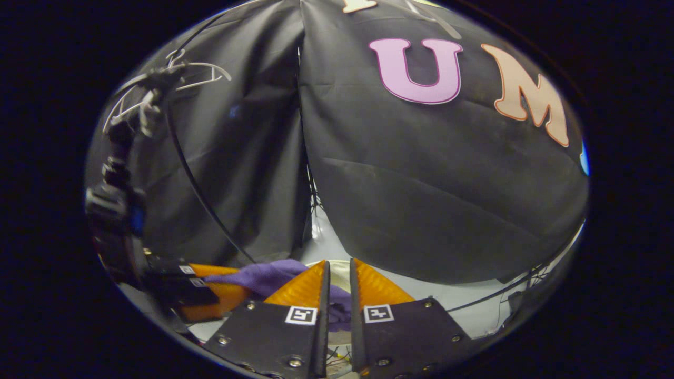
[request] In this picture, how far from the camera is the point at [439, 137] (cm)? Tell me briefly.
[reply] The point at [439, 137] has a depth from the camera of 42.2 cm.
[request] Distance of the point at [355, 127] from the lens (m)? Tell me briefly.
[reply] From the viewpoint of this photo, the point at [355, 127] is 0.582 m away.
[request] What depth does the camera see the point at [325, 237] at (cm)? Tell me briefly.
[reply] The point at [325, 237] lies at roughly 115.8 cm from the camera.
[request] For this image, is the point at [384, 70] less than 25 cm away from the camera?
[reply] no
